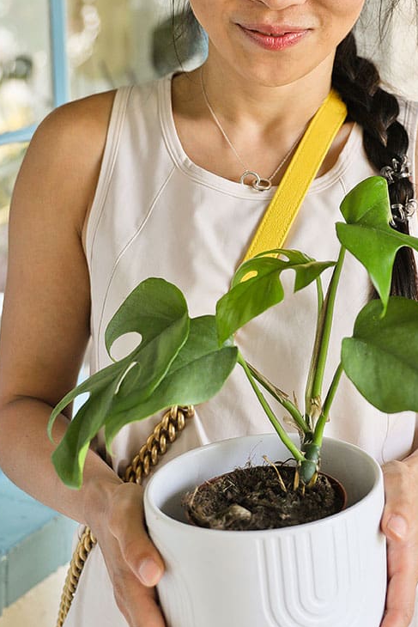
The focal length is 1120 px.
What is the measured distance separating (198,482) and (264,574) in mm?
127

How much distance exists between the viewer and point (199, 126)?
45.7 inches

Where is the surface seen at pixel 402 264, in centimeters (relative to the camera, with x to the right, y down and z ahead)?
(19, -5, 108)

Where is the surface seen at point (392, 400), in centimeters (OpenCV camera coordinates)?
(12, 6, 73)

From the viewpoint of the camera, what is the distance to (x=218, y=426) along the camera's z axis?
43.3 inches

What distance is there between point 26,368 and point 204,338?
45 centimetres

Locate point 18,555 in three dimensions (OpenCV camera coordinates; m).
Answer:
(-0.24, 0.30, 1.43)

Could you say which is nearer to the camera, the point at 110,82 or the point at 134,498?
the point at 134,498

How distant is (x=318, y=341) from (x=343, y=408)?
0.25 m

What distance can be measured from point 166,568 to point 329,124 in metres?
0.50

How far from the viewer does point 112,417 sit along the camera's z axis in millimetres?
720

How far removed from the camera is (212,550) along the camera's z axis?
2.55 feet

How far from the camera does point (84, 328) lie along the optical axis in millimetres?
1194

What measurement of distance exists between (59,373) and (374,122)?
1.36ft

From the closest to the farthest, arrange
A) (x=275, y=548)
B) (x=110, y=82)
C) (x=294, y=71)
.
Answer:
(x=275, y=548)
(x=294, y=71)
(x=110, y=82)

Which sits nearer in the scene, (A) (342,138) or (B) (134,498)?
(B) (134,498)

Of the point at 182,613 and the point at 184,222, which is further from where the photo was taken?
the point at 184,222

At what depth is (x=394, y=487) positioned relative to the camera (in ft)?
2.98

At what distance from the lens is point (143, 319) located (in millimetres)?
779

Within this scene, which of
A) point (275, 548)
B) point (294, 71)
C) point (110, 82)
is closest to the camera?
point (275, 548)

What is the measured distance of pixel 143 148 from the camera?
1.12m

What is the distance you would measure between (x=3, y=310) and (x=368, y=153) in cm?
40

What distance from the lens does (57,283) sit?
115 centimetres
